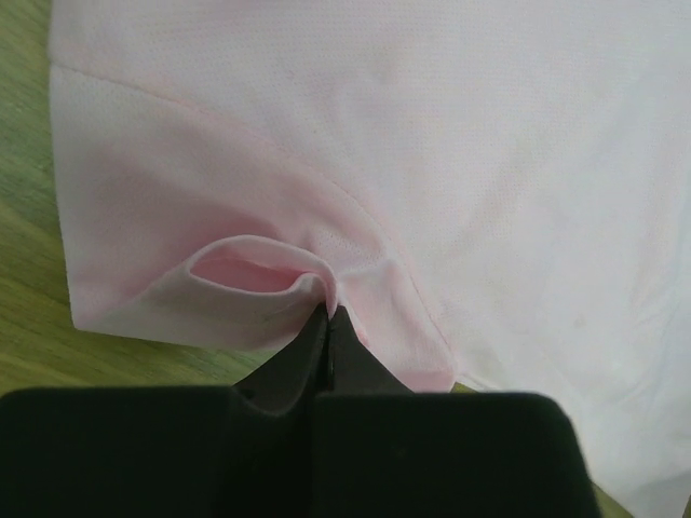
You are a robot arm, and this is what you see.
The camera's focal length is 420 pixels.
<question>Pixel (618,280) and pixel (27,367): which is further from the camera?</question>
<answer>Pixel (618,280).</answer>
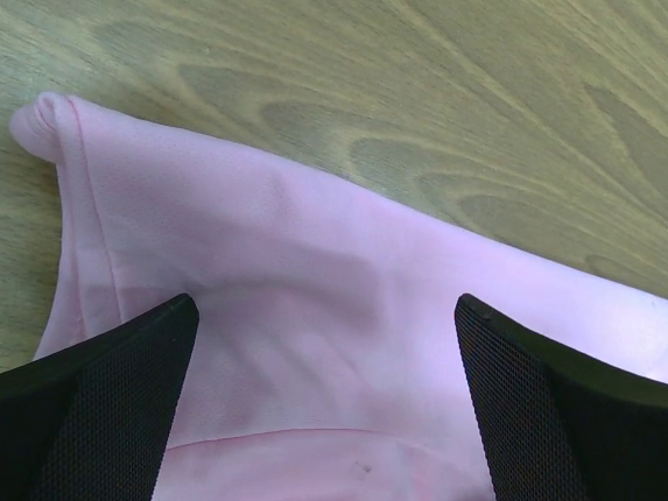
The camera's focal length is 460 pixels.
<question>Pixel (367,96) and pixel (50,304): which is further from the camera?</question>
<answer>Pixel (367,96).</answer>
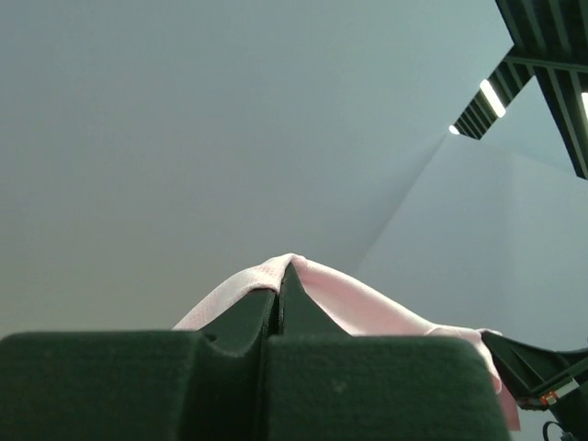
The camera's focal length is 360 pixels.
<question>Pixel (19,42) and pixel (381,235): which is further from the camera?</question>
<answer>Pixel (381,235).</answer>
